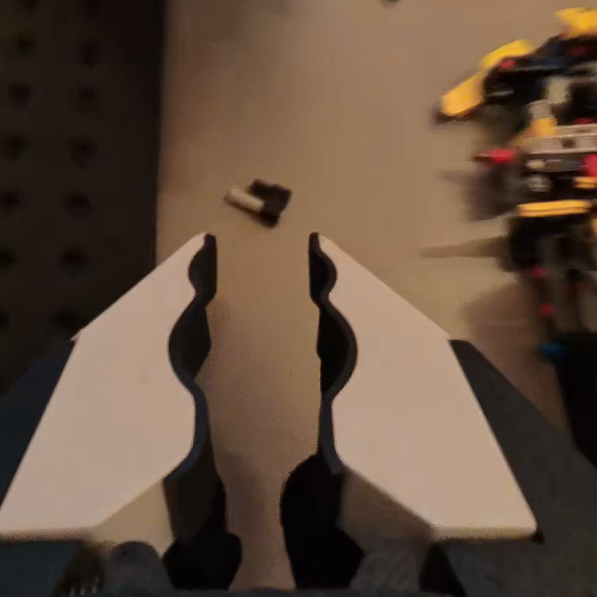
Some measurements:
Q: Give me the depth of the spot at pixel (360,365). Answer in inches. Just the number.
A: 3.5
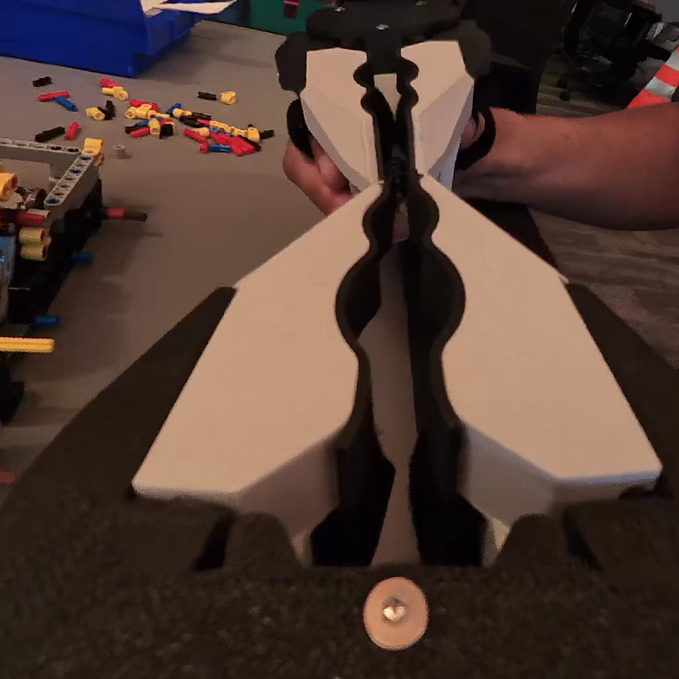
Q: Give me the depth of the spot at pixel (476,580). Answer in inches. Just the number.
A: 2.2
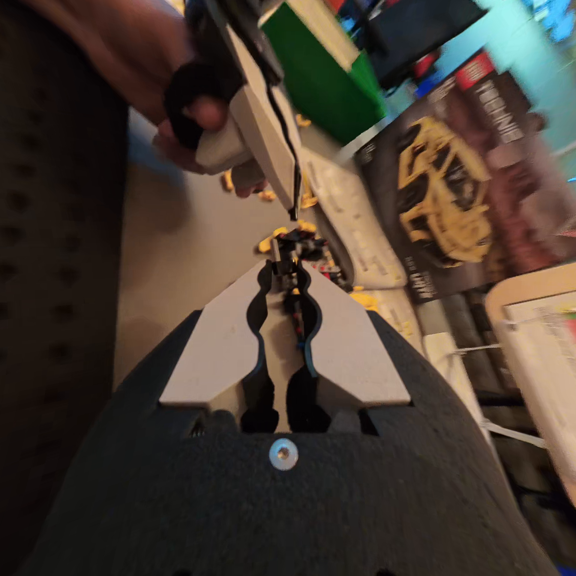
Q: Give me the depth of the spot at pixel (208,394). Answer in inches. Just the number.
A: 2.6
